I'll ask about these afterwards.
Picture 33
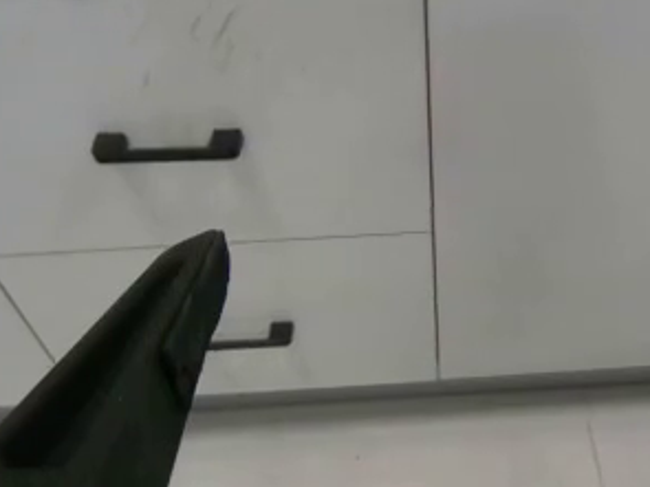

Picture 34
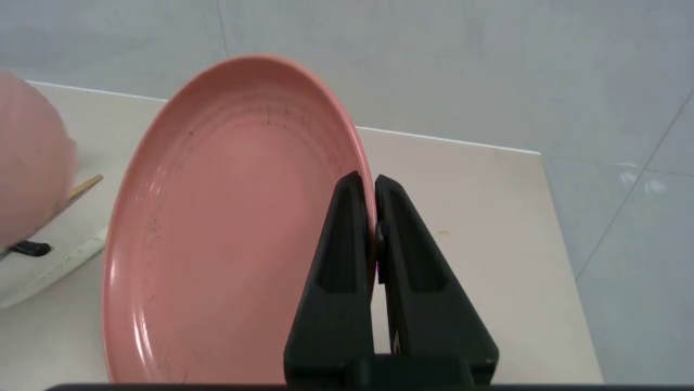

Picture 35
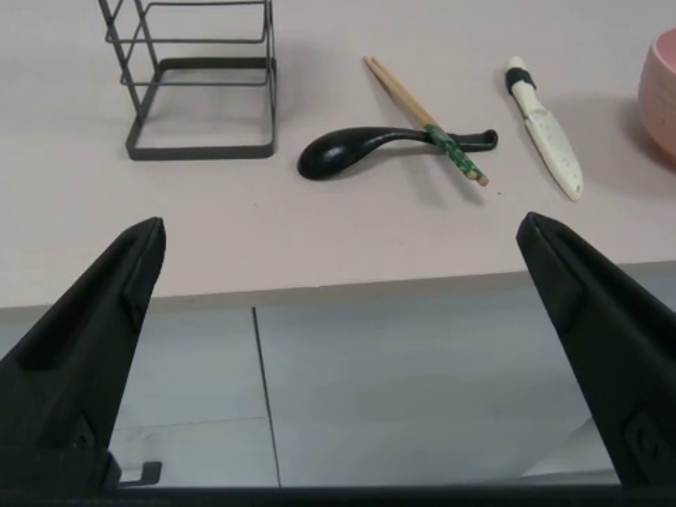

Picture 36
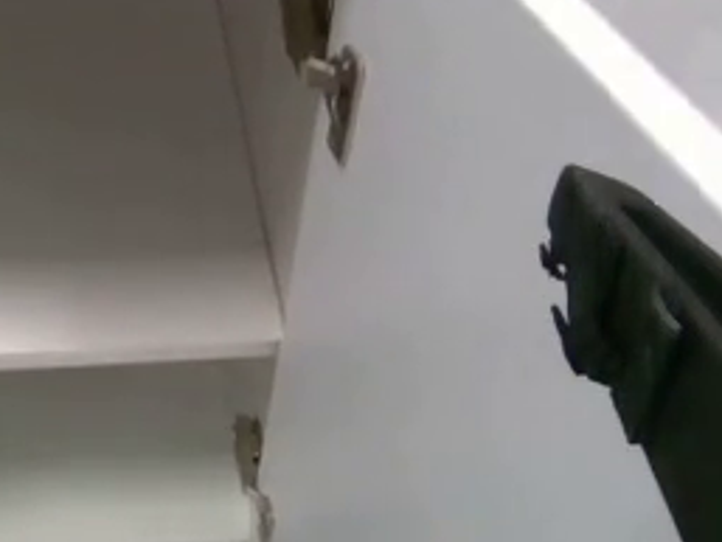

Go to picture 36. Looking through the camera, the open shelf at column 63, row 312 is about 0.58m away.
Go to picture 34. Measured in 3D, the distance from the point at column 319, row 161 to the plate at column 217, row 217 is 0.06m.
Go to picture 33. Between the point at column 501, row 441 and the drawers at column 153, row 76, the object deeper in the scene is the point at column 501, row 441.
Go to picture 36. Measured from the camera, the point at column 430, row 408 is 0.39m away.
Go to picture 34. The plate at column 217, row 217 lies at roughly 0.17m from the camera.
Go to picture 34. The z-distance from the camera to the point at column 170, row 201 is 0.18m.
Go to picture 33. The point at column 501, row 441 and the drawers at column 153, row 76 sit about 0.52m from each other.
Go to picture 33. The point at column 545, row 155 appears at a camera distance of 0.53m.
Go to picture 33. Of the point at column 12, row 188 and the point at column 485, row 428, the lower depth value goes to the point at column 12, row 188.
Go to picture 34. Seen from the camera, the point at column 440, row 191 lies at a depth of 0.53m.
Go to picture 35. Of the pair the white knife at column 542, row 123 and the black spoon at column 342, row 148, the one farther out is the white knife.
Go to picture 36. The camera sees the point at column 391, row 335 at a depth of 0.42m.
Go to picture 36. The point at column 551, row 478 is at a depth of 0.31m.
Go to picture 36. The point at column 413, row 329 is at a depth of 0.39m.
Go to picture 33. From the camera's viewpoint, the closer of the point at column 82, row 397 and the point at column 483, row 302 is the point at column 82, row 397.
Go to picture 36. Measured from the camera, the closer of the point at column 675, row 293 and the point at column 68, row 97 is the point at column 675, row 293.
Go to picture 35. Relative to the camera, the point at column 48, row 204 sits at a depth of 0.31m.
